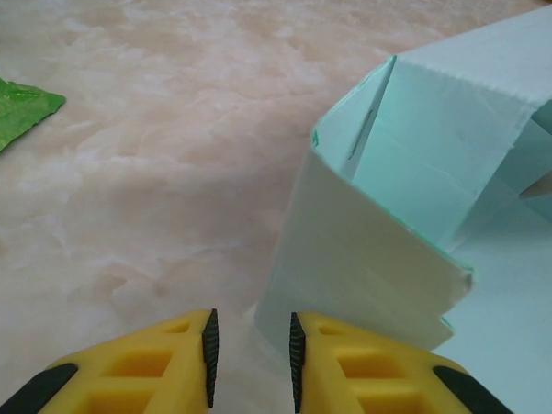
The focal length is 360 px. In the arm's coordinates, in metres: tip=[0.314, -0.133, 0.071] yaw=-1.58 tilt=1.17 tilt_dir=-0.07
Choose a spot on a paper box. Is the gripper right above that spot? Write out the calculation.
Paper box: at (440, 138)
Spot straight below the gripper: (231, 385)
Gap right in the image ≈ 0.045 m
Gap up in the image ≈ 0.039 m
Image right, in the arm's axes = (cos(yaw), sin(yaw)) = (cos(-1.58), sin(-1.58)) = (-0.009, -1.000)
Image up, in the arm's axes = (-sin(yaw), cos(yaw)) = (1.000, -0.009)
Move = gap right * image right + gap up * image up = 0.045 * (-0.009, -1.000) + 0.039 * (1.000, -0.009) = (0.039, -0.045) m
New position = tip + move = (0.314, -0.133) + (0.039, -0.045) = (0.353, -0.178) m
Length of the move = sqrt(0.039^2 + (-0.045)^2) = 0.060 m
Lined up (within 0.02 m)? 0.060 >= 0.02, so no
